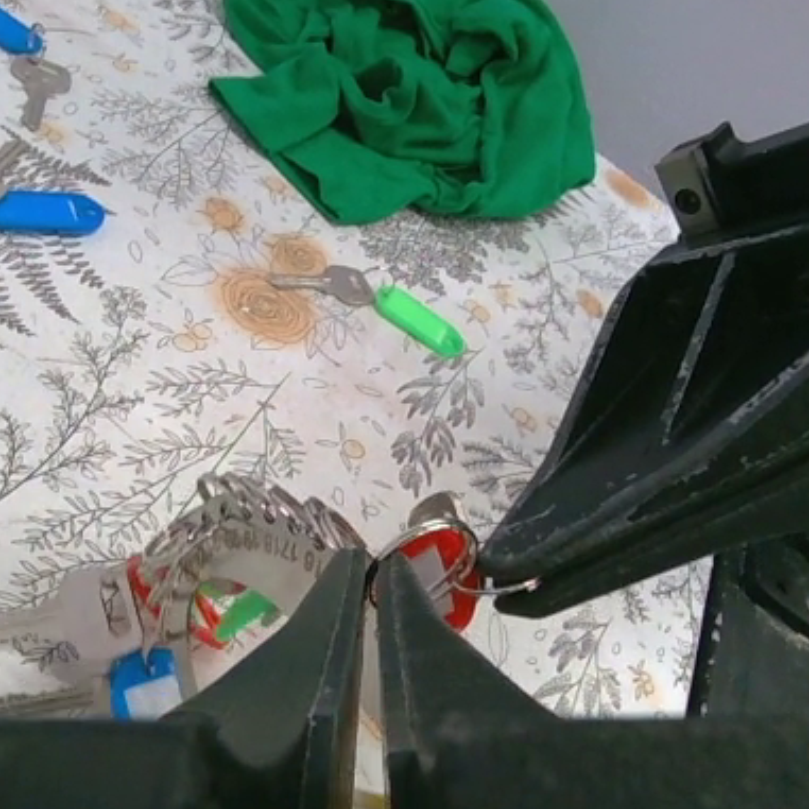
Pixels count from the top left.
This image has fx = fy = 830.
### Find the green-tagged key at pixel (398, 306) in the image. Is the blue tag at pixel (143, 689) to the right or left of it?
Left.

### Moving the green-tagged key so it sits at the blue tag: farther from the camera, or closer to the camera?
Closer.

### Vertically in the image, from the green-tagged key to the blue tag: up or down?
Down.

